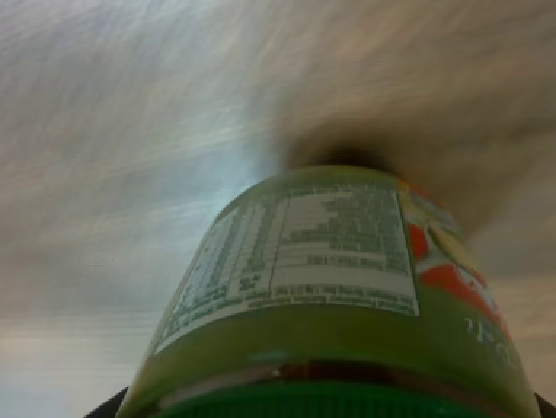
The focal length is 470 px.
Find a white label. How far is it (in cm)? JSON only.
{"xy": [304, 246], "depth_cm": 7.5}
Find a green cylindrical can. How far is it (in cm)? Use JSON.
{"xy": [331, 380], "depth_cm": 5.4}
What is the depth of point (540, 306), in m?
0.142
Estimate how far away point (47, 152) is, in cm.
13.6
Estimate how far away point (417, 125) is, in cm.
10.7
